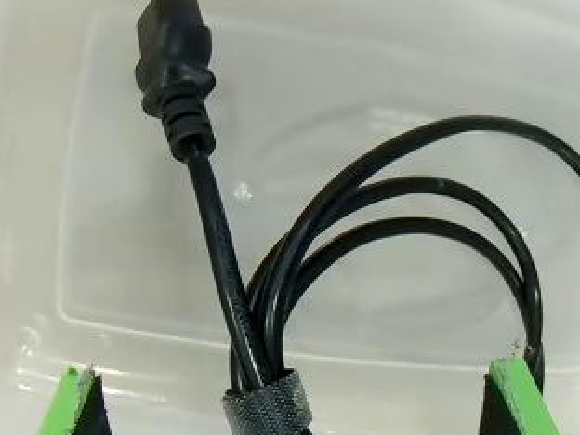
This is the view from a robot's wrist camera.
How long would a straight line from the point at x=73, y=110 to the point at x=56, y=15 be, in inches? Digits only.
1.3
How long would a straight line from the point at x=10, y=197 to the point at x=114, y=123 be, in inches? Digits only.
1.8
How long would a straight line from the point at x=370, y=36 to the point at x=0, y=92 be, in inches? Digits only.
5.2
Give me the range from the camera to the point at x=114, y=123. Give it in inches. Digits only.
9.1
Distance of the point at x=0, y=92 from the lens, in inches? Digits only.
8.4
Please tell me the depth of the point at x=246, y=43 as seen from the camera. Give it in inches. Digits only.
9.1
